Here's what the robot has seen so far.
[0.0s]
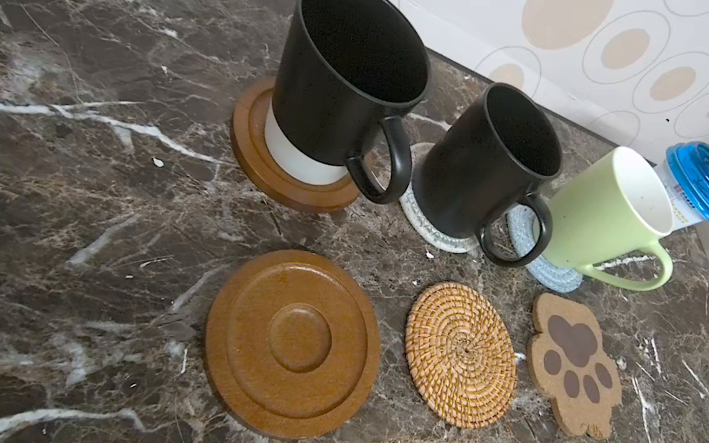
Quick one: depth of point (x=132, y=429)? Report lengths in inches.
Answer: 8.7 inches
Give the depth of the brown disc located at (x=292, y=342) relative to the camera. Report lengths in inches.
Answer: 10.5 inches
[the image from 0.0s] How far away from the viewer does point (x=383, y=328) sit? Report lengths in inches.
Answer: 12.1 inches
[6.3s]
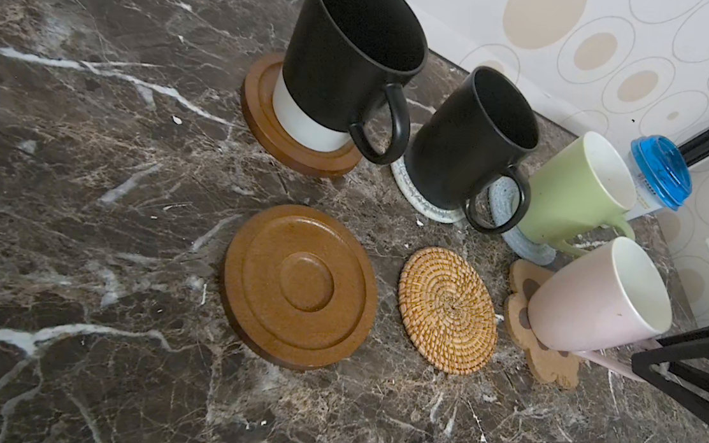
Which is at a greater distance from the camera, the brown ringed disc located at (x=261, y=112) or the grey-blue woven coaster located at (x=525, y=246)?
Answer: the grey-blue woven coaster
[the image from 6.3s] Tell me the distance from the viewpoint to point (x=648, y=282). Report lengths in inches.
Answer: 13.8 inches
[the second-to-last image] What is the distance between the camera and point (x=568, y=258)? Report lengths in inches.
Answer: 15.4 inches
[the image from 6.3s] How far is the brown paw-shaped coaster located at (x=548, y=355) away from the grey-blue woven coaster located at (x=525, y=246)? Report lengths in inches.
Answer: 4.4 inches
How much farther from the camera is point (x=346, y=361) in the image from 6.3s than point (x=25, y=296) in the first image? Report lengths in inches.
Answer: 2.6 inches
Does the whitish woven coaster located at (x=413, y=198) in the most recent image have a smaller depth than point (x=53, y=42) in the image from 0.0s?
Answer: no
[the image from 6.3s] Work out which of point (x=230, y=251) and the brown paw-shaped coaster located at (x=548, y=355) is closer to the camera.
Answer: point (x=230, y=251)
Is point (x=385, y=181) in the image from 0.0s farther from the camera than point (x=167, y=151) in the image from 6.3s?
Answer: yes
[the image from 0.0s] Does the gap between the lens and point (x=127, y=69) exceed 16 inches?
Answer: no
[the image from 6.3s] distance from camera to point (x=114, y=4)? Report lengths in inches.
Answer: 13.1 inches
